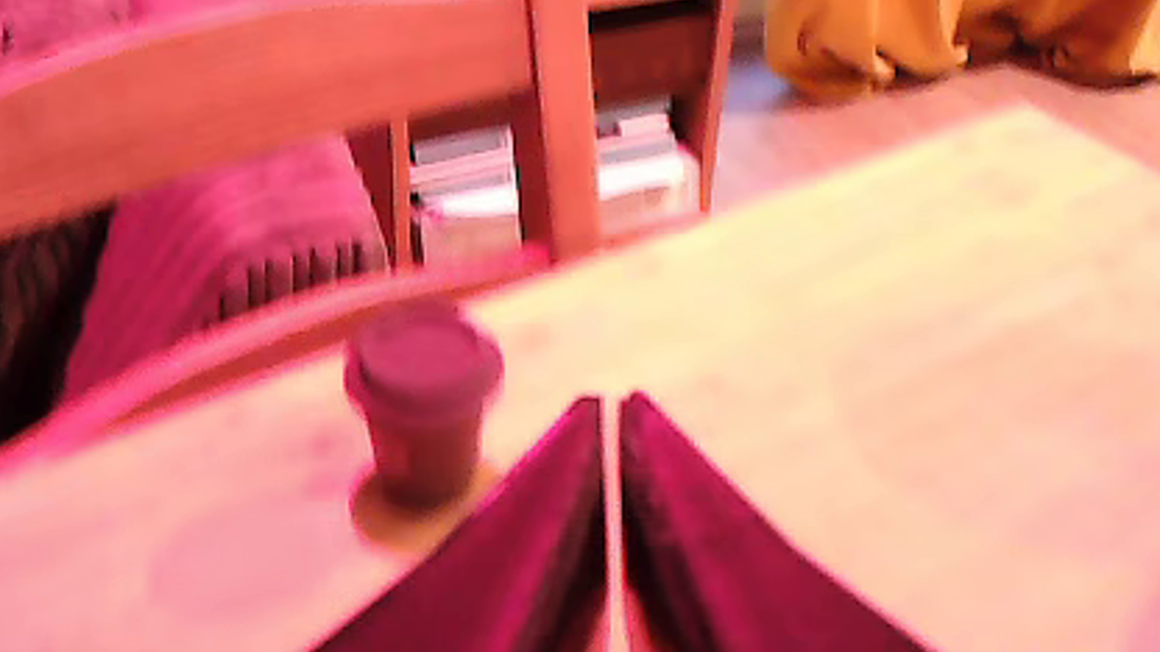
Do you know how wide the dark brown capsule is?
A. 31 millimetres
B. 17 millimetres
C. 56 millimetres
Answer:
A
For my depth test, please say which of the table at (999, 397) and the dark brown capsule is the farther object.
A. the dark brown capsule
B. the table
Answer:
B
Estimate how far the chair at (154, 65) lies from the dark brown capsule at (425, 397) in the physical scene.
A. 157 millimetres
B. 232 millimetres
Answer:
B
